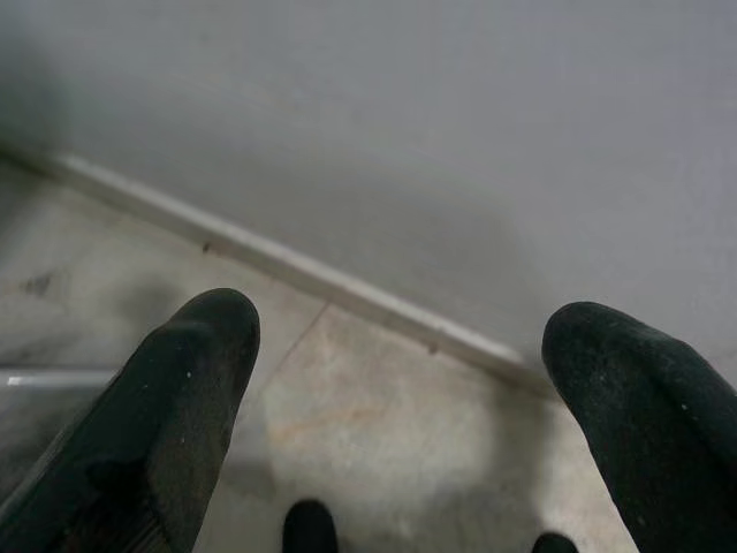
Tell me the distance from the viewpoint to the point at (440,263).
49.6 cm
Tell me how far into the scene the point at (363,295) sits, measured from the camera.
64.8 cm
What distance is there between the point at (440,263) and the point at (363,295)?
17.9 cm
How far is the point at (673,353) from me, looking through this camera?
7.0 cm
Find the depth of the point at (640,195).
30.8 cm
